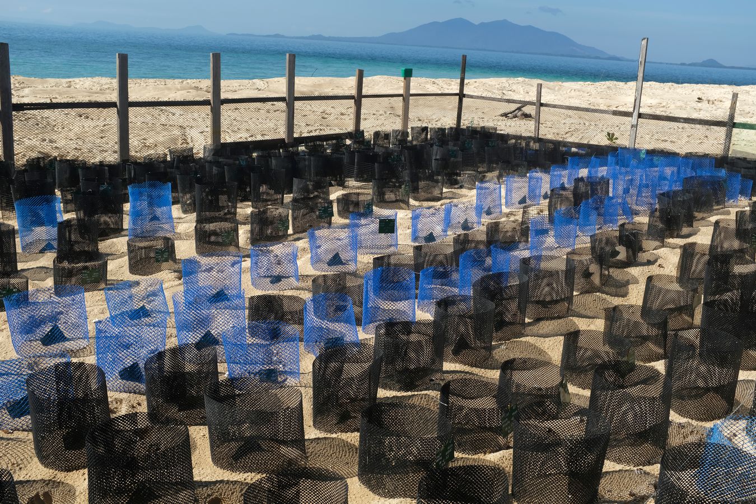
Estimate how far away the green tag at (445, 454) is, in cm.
405.5
